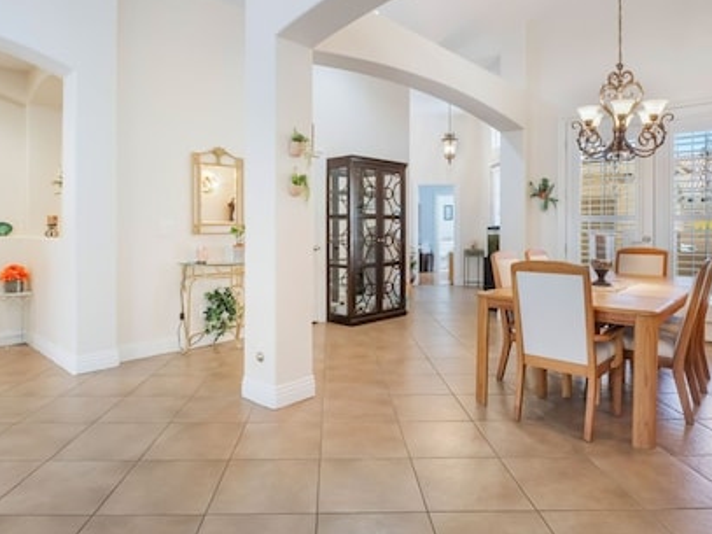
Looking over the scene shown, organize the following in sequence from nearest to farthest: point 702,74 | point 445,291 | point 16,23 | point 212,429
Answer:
point 212,429 < point 16,23 < point 702,74 < point 445,291

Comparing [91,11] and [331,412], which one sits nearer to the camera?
[331,412]

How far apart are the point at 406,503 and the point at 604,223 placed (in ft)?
15.0

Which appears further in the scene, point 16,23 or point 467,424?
point 16,23

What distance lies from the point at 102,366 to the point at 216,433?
5.68 ft

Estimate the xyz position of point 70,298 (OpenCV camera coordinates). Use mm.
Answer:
(-2287, 248, 3794)

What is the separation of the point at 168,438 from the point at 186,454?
0.24m

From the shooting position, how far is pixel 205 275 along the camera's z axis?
15.0 ft

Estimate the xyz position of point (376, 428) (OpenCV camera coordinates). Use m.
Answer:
(0.11, 0.91, 2.75)

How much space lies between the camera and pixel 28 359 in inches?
161

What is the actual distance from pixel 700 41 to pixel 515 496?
506 centimetres

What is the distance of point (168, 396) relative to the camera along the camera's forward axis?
10.6 ft

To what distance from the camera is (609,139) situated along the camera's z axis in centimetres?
530

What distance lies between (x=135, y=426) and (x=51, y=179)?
144 inches

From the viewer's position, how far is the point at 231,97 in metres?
4.70

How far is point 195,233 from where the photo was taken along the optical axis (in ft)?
14.9

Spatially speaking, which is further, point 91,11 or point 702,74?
point 702,74

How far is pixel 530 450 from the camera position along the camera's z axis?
8.09 ft

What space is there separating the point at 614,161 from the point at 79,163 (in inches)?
208

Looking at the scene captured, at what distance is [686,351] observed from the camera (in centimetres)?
295

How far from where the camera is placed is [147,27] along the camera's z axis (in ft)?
13.6

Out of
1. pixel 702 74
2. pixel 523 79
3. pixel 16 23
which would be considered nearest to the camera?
pixel 16 23

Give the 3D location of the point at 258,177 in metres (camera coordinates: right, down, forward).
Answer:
(-0.64, -0.58, 3.08)
